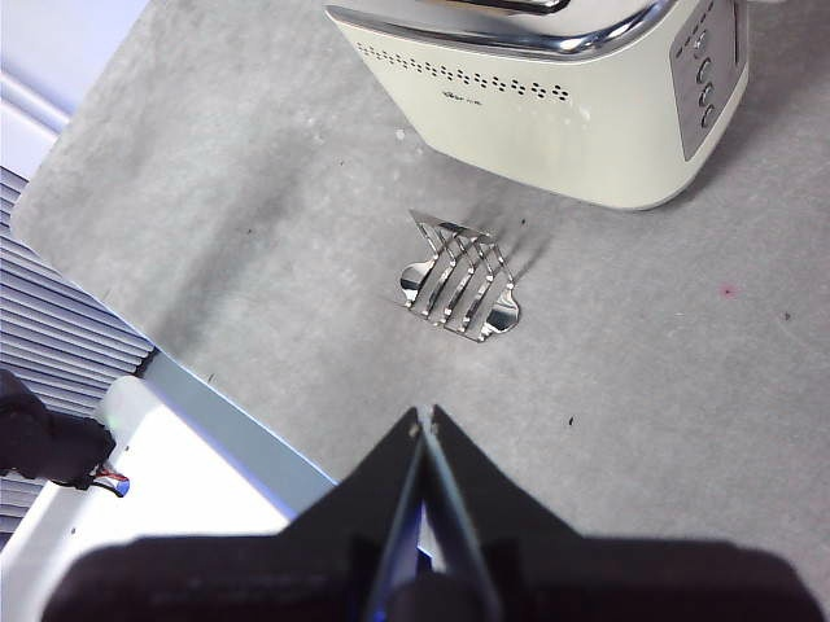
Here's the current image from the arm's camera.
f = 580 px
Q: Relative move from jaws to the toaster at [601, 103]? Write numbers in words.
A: Right nine centimetres; up six centimetres; forward twenty-three centimetres.
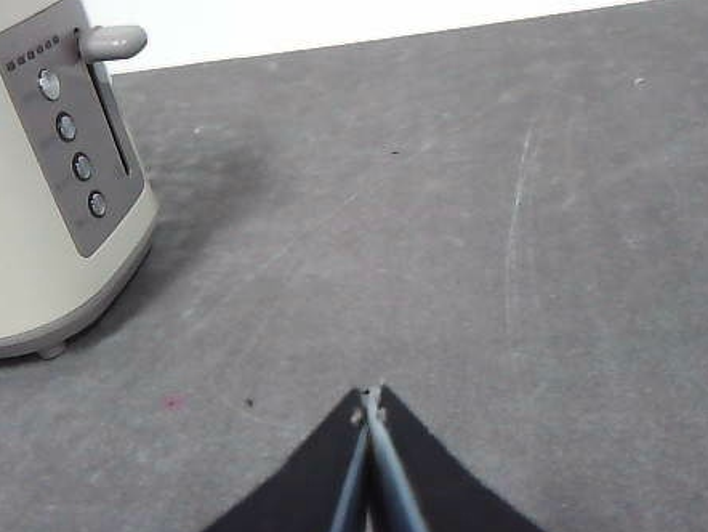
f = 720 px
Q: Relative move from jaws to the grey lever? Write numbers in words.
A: Left thirteen centimetres; up five centimetres; forward twenty-six centimetres.
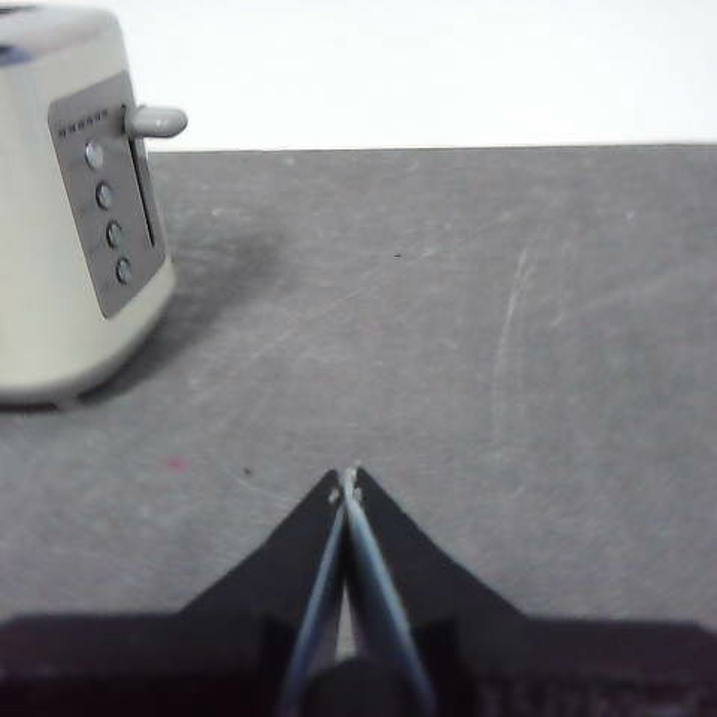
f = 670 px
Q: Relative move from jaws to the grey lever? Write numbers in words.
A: Left eleven centimetres; up six centimetres; forward twenty-seven centimetres.
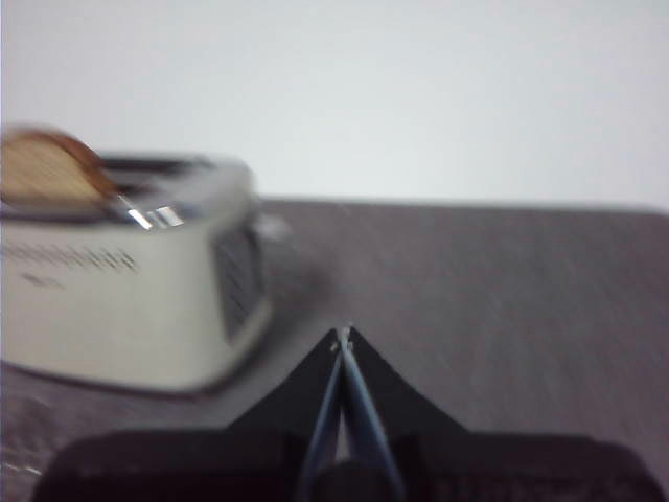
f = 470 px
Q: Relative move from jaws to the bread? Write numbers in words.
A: Left twenty-two centimetres; up zero centimetres; forward twenty-five centimetres.
